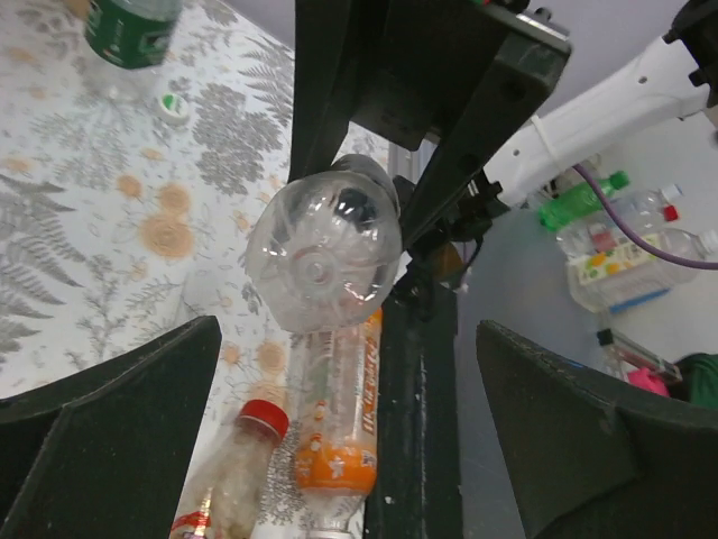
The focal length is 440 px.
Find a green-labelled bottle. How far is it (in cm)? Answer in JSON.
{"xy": [132, 28], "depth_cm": 34.9}
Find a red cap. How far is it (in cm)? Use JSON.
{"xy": [260, 417], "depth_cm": 32.8}
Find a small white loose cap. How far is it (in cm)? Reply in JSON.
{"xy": [171, 106], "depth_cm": 43.7}
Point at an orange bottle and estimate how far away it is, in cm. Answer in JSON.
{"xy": [337, 438], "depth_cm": 33.5}
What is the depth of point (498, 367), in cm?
12.5
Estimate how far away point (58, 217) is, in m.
0.34
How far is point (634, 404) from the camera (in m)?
0.07
